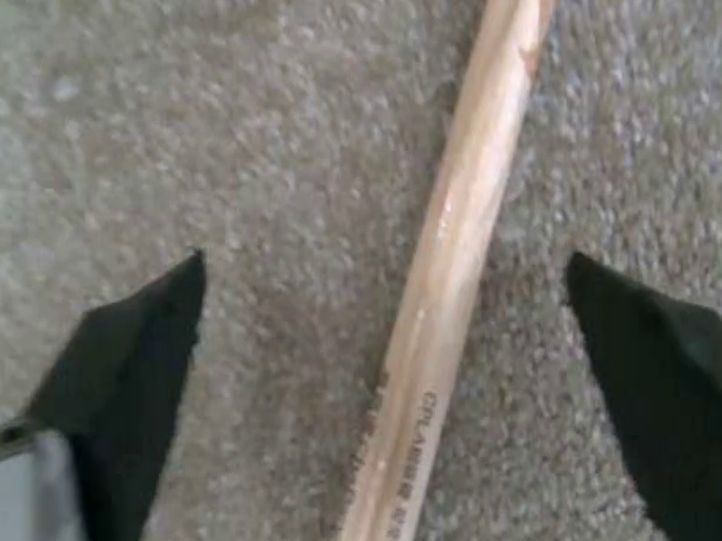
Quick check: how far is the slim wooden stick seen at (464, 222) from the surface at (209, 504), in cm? I'd say 7.8 cm.
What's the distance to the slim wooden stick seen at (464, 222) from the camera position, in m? Roughly 0.127 m from the viewpoint.
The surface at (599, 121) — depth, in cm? It's roughly 13.4 cm from the lens.
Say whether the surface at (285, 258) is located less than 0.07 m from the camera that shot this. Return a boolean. false
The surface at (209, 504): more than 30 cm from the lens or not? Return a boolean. false
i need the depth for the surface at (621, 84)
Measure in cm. The surface at (621, 84) sits about 13.4 cm away.
